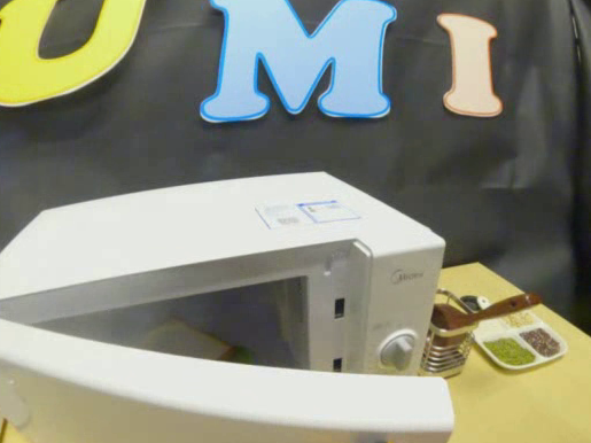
extra depth of the food at (173,336) over the microwave oven at (231,254):
15.5 cm
camera-nearest of the point at (398,107) and the point at (100,280):
the point at (100,280)
the point at (443,157)-the point at (247,257) closer to camera:
the point at (247,257)
